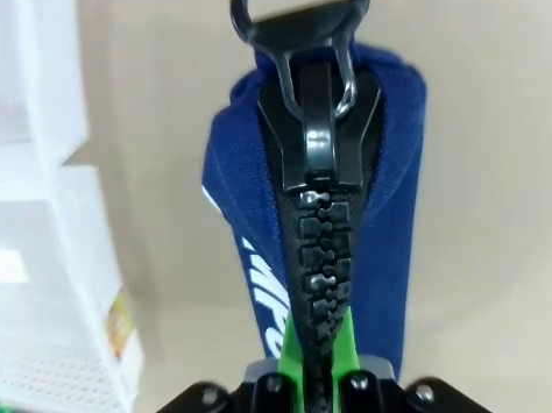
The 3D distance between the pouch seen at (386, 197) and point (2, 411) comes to 35in.
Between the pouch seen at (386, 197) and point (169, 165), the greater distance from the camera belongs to point (169, 165).
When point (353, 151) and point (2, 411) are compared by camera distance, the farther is point (2, 411).
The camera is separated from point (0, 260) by 13in.
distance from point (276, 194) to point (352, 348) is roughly 2in
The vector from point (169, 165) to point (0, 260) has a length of 8in.
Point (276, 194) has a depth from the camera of 4in.
